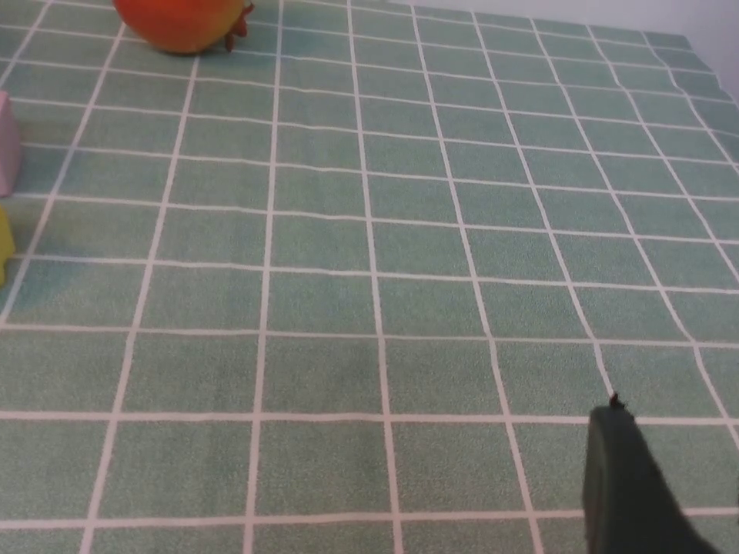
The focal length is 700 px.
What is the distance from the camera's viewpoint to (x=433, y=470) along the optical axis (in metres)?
0.249

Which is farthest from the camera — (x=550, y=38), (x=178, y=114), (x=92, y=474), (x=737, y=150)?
(x=550, y=38)

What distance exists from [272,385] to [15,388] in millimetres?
88

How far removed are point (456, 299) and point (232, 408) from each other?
112 millimetres

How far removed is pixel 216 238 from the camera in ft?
1.062

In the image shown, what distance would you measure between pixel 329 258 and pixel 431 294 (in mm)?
50

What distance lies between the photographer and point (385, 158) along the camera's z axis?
0.388 meters

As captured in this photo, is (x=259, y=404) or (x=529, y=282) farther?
(x=529, y=282)

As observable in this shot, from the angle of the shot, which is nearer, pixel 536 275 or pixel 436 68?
pixel 536 275

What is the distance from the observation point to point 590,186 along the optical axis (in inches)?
15.57

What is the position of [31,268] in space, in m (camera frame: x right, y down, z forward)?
(-0.137, -0.003, 0.296)

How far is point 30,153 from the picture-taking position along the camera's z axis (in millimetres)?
351

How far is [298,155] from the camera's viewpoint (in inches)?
14.95

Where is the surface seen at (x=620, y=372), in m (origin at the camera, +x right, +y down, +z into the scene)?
(0.108, 0.041, 0.294)

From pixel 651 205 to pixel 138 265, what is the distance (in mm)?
274

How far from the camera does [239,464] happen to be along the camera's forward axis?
0.242 metres

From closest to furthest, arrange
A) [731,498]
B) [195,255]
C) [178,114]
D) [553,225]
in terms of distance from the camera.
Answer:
[731,498] → [195,255] → [553,225] → [178,114]

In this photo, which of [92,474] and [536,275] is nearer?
[92,474]

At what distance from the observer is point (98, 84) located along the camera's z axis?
0.403 m

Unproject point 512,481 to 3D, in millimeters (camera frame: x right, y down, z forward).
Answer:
(52, 74, 249)

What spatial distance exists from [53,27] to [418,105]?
225 millimetres

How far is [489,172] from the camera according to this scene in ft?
1.285

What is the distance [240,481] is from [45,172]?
19.1 cm
